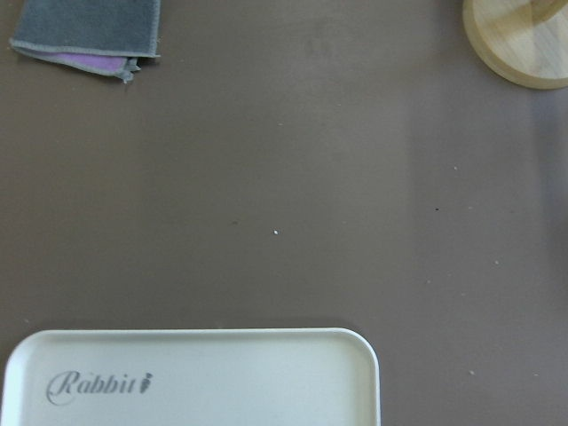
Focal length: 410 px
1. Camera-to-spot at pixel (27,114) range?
38.3 centimeters
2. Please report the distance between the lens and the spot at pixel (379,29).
40.5 centimeters
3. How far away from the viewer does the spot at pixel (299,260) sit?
36.7 centimeters
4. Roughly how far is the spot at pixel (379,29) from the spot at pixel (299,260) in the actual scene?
24.0 centimeters
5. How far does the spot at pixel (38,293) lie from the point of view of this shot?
35.7 centimeters
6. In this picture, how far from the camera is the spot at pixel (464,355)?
35.7 centimeters
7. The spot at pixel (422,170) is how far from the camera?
38.3 centimeters
